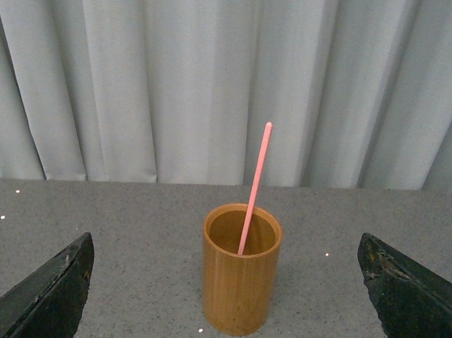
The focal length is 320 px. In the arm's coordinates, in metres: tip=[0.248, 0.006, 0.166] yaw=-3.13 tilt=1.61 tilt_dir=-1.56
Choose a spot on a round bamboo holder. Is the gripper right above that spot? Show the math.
Round bamboo holder: pixel (241, 275)
Where the gripper would land: below the picture
Offset right in the picture ≈ 0.033 m
Offset up in the picture ≈ 0.151 m
Picture right, in the arm's axes = (cos(yaw), sin(yaw)) = (cos(-3.13), sin(-3.13)) = (-1.000, -0.012)
Picture up, in the arm's axes = (-sin(yaw), cos(yaw)) = (0.012, -1.000)
Move = offset right * picture right + offset up * picture up = 0.033 * (-1.000, -0.012) + 0.151 * (0.012, -1.000) = (-0.031, -0.151) m
Target = tip + move = (0.248, 0.006) + (-0.031, -0.151) = (0.217, -0.145) m
Length of the move = sqrt((-0.031)^2 + (-0.151)^2) = 0.154 m
Lined up (within 0.02 m)? 0.154 >= 0.02, so no
